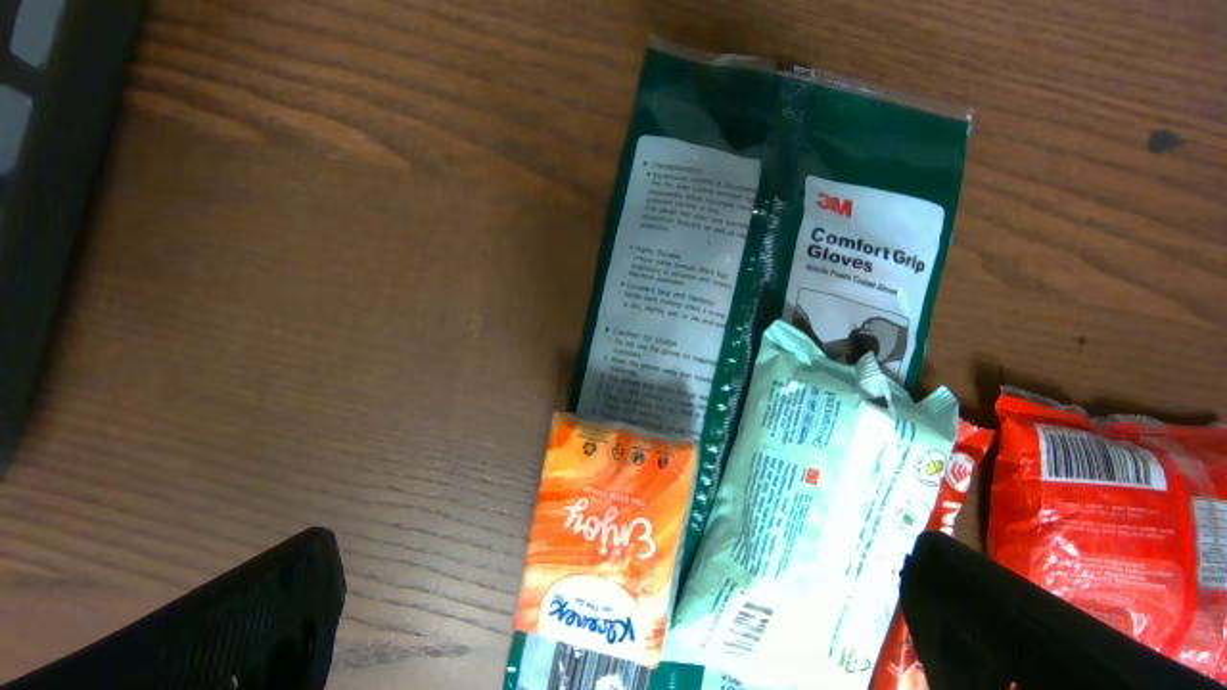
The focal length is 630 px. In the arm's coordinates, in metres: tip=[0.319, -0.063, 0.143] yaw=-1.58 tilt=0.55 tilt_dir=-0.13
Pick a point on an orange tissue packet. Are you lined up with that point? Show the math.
Orange tissue packet: pixel (602, 558)
Going straight down, the gripper lands at: (591, 478)
Error right in the image: about 0.003 m
Error up in the image: about -0.026 m
Image right, in the arm's axes = (cos(yaw), sin(yaw)) = (cos(-1.58), sin(-1.58)) = (-0.009, -1.000)
Image up, in the arm's axes = (-sin(yaw), cos(yaw)) = (1.000, -0.009)
Move = error right * image right + error up * image up = 0.003 * (-0.009, -1.000) + (-0.026) * (1.000, -0.009) = (-0.026, -0.003) m
Target = tip + move = (0.319, -0.063) + (-0.026, -0.003) = (0.293, -0.066) m
Length of the move = sqrt((-0.026)^2 + (-0.003)^2) = 0.026 m
Lined up (within 0.02 m)? 0.026 >= 0.02, so no
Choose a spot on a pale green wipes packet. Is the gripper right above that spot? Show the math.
Pale green wipes packet: pixel (840, 449)
Going straight down, the gripper lands at: (591, 478)
Error right in the image: about 0.086 m
Error up in the image: about 0.010 m
Image right, in the arm's axes = (cos(yaw), sin(yaw)) = (cos(-1.58), sin(-1.58)) = (-0.009, -1.000)
Image up, in the arm's axes = (-sin(yaw), cos(yaw)) = (1.000, -0.009)
Move = error right * image right + error up * image up = 0.086 * (-0.009, -1.000) + 0.010 * (1.000, -0.009) = (0.009, -0.086) m
Target = tip + move = (0.319, -0.063) + (0.009, -0.086) = (0.328, -0.149) m
Length of the move = sqrt(0.009^2 + (-0.086)^2) = 0.086 m
Lined up (within 0.02 m)? 0.086 >= 0.02, so no
